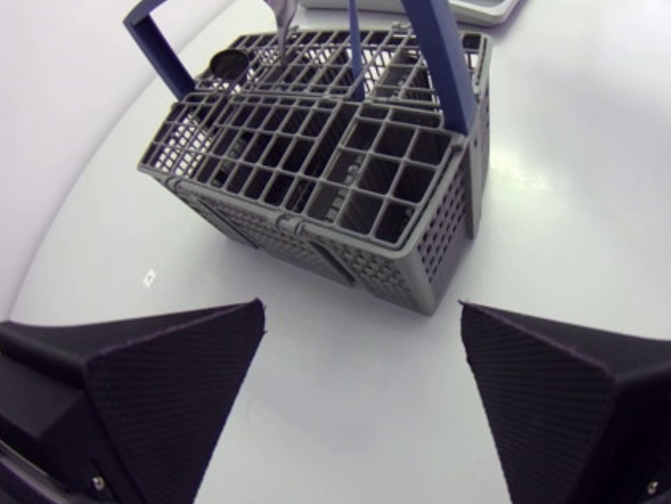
Question: Is the basket located at (343,165) less than 400 mm out from the lens? Yes or no?
Answer: yes

Question: What's the z-distance of the spot at pixel (376,149) from the camera? A rough figure will do.
Answer: about 162 mm

Question: How far is the spot at pixel (574,150) from where the picture was taken? A rough figure will do.
Answer: about 244 mm

Question: Camera distance of the spot at pixel (204,348)? A rough figure will do.
Answer: about 77 mm

Question: Range to the spot at pixel (303,268)? A rough figure will do.
Answer: about 292 mm

Question: Seen from the camera, which is farther off, the spot at pixel (309,141) or the spot at pixel (509,141)?
Answer: the spot at pixel (509,141)

